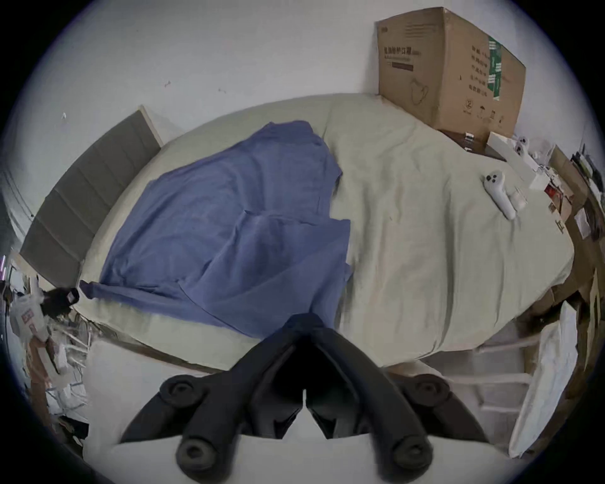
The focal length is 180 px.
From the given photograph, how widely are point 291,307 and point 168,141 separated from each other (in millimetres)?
1445

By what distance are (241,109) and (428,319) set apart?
48.69 inches

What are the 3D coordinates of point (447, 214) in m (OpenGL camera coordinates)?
(0.237, 0.046, -0.228)

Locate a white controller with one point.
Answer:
(499, 193)

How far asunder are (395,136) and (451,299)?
42.6 centimetres

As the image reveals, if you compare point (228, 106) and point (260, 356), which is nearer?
point (260, 356)

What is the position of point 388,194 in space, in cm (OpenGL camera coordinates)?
(14.0, 7.8, -26.5)

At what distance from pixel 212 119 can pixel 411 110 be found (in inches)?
43.71

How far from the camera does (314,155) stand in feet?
1.11

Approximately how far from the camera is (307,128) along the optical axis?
419mm

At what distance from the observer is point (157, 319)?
20.4 cm

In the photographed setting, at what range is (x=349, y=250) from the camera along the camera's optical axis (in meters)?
0.22

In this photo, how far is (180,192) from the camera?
36.8 cm

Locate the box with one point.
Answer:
(448,72)

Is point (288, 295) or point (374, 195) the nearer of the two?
point (288, 295)

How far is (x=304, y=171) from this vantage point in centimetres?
31.5

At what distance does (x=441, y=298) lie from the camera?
0.17 metres

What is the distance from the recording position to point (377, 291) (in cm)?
18.8

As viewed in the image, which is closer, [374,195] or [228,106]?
[374,195]
